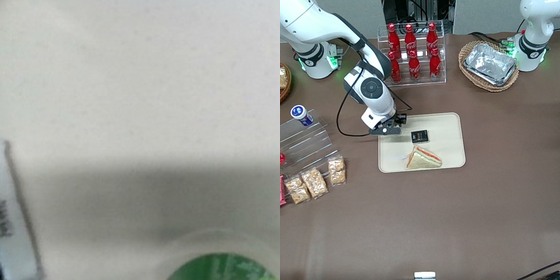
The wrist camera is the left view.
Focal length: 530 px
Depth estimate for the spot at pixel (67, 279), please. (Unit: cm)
Approximately 21.1 centimeters.
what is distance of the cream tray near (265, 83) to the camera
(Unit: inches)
About 7.2 inches from the camera.
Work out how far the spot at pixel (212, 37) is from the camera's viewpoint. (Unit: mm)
Maybe 187 millimeters.
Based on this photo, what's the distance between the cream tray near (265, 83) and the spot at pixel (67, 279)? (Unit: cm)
~10.7 centimeters
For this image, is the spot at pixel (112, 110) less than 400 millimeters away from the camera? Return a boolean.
true
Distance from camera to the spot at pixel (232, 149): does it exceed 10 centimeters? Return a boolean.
true
